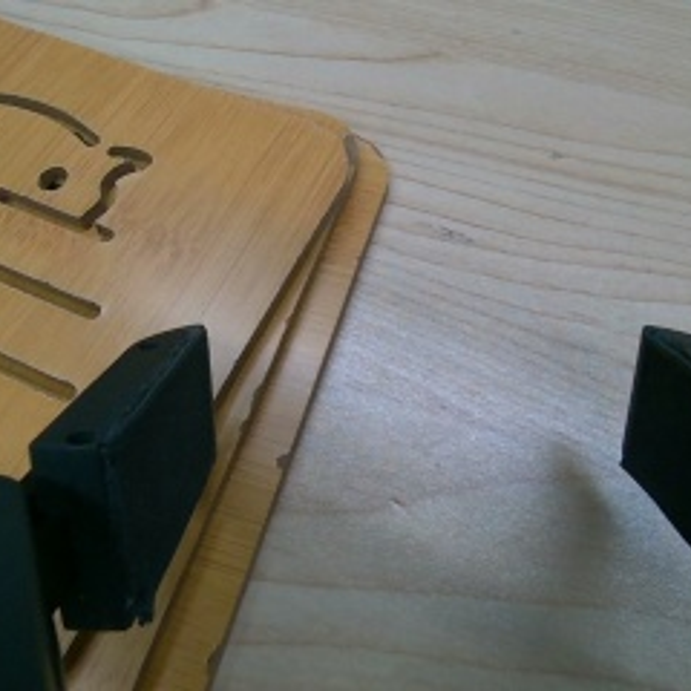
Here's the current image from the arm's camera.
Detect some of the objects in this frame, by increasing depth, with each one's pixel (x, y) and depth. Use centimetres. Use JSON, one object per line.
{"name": "wooden bamboo board", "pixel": [93, 660], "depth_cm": 9.6}
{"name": "wooden bamboo board", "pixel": [185, 655], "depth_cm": 9.7}

